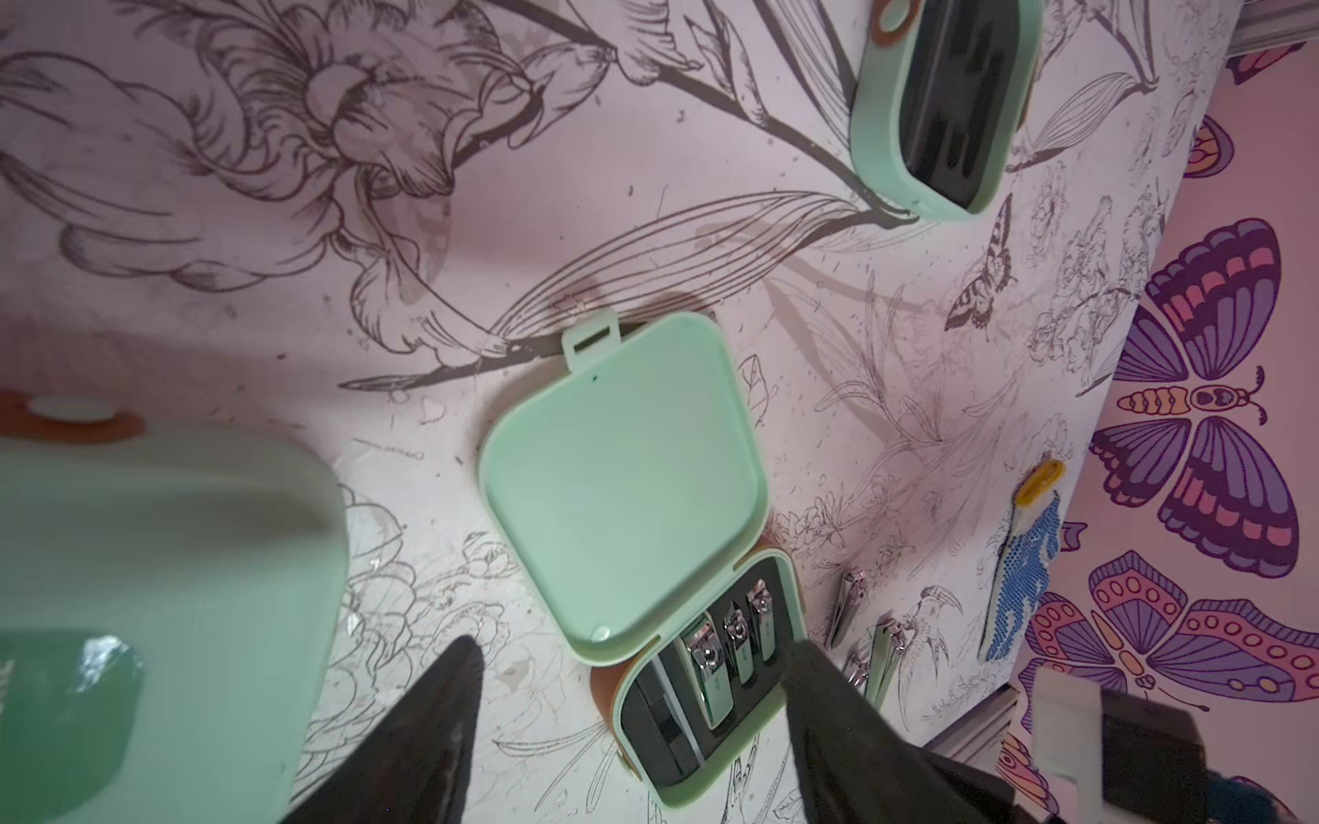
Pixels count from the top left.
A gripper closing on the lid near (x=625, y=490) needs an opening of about 11cm.
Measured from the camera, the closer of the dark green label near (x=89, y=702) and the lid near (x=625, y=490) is the dark green label.
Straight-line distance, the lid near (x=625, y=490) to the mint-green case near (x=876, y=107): 18cm.
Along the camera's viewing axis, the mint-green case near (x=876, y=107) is 19cm out.
